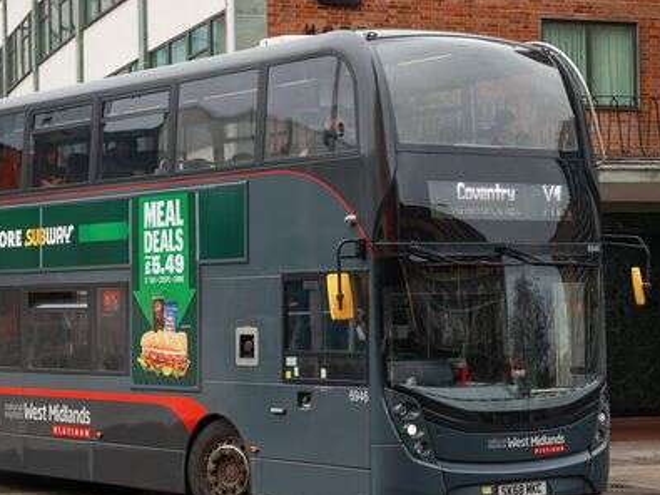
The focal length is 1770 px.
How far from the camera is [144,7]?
31.8 metres

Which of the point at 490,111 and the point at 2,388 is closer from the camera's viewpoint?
the point at 490,111

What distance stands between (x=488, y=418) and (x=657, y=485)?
17.5 ft

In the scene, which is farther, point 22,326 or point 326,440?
point 22,326

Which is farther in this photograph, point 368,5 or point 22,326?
point 368,5

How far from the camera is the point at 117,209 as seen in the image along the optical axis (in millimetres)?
15928

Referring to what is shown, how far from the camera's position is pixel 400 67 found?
44.1 feet

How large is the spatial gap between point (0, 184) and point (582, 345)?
6.60 m

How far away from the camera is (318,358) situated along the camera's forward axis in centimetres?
1374

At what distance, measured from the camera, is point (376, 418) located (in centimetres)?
1310

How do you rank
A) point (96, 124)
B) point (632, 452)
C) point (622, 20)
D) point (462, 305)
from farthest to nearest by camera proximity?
point (622, 20), point (632, 452), point (96, 124), point (462, 305)

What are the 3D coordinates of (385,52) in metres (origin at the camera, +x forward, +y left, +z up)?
(13.45, -0.42, 1.48)

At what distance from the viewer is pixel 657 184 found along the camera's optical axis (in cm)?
2209

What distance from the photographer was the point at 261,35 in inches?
991

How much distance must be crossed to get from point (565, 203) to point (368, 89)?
1.98 meters

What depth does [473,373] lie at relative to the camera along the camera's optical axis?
43.8 feet

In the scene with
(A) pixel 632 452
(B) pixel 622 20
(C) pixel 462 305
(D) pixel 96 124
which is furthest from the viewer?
(B) pixel 622 20

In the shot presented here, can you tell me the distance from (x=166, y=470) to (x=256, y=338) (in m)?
1.73

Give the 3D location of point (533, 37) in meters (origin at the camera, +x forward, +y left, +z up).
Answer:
(26.67, -3.07, 3.16)

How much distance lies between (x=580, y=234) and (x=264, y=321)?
2625 mm

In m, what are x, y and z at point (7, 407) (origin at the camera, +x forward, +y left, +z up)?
(17.61, 3.20, -1.59)

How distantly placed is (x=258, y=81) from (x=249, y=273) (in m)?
1.57

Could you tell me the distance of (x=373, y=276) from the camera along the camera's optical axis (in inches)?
517
